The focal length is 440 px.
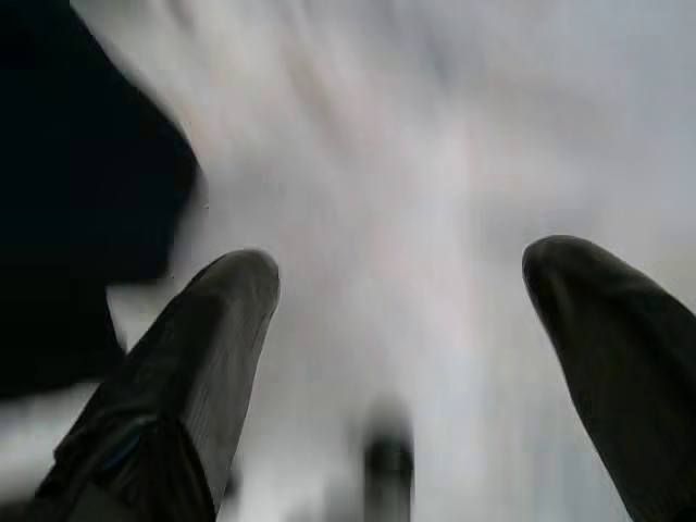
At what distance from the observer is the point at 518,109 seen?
0.74 metres

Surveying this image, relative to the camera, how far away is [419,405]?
1.926 feet

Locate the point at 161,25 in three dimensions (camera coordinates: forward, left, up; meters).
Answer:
(0.735, 0.315, 0.393)

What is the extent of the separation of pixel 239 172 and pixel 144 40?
11.00 inches

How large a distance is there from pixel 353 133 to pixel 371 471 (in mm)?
510

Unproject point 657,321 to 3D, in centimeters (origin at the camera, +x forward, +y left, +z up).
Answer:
(6.4, -4.6, -0.9)

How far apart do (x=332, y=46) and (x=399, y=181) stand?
252 millimetres

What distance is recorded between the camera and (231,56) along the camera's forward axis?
2.386ft

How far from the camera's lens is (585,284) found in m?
0.08

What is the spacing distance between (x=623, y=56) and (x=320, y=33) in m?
0.53

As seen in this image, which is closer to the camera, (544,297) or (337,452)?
(544,297)

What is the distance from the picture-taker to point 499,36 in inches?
29.16

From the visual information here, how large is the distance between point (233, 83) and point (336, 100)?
17.5cm

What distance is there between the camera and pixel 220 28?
0.73 meters

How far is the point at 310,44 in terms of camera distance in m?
0.72

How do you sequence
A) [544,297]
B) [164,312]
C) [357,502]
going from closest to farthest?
[164,312] → [544,297] → [357,502]

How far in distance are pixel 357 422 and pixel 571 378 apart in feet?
1.78

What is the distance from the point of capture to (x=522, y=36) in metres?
0.74

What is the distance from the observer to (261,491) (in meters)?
0.59

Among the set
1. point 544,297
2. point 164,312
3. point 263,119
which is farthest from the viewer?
point 263,119

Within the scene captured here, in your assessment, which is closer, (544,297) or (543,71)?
(544,297)

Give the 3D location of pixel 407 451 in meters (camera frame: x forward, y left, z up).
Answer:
(0.573, -0.079, -0.256)
